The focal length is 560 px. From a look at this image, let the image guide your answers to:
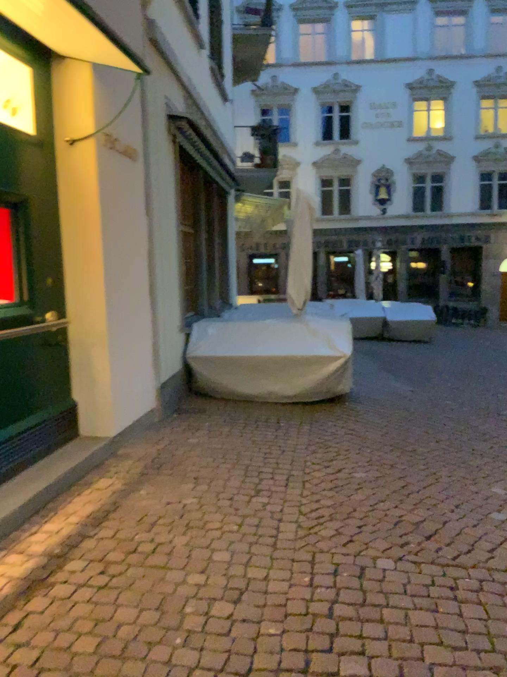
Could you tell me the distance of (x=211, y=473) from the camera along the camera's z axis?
3.94m

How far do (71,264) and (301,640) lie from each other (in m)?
3.08

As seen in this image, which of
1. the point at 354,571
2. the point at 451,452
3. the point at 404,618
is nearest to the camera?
the point at 404,618

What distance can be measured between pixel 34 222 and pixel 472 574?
3320 mm

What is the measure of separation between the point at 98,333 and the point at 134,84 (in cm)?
206

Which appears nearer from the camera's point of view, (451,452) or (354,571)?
(354,571)

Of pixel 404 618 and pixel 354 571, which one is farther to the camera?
pixel 354 571

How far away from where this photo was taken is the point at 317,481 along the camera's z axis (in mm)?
3848

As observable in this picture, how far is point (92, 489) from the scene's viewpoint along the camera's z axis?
11.7 feet

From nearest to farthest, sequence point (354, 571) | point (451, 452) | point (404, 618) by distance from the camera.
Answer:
point (404, 618) → point (354, 571) → point (451, 452)

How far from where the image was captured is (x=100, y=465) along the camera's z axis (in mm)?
3982

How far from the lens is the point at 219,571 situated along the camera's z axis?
2629mm

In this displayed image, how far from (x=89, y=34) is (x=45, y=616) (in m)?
3.13

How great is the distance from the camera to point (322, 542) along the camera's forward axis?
2.95 m

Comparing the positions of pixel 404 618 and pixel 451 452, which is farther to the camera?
pixel 451 452

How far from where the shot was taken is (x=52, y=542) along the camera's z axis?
9.34ft

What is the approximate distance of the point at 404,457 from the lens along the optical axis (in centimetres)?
440

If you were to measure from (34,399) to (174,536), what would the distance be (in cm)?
144

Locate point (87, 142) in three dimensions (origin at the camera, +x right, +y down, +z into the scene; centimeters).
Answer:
(-122, -139, 416)

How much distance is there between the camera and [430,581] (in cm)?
258

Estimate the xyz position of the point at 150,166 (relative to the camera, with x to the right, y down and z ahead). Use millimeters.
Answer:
(-892, -1438, 4926)

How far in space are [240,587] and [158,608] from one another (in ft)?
1.24

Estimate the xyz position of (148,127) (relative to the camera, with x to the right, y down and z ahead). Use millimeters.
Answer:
(-903, -1760, 4859)
